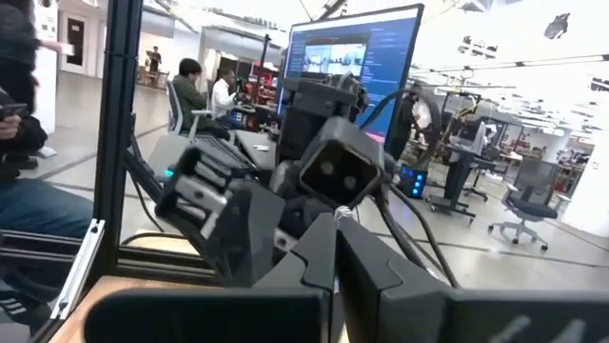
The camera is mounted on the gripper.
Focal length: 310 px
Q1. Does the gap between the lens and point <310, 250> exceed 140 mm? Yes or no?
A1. no

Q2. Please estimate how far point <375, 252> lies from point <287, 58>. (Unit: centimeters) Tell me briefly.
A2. Straight-line distance, point <375, 252> to point <287, 58>: 139.4 cm.

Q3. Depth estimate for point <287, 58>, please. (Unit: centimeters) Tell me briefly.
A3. Along the camera's viewing axis, point <287, 58> is 136.3 cm out.

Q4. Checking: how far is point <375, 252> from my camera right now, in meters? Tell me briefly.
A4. Measured from the camera, point <375, 252> is 0.073 m away.

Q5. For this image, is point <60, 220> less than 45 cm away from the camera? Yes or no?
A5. no

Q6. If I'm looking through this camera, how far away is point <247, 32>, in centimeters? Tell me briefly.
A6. In this image, the depth of point <247, 32> is roughly 456.2 cm.

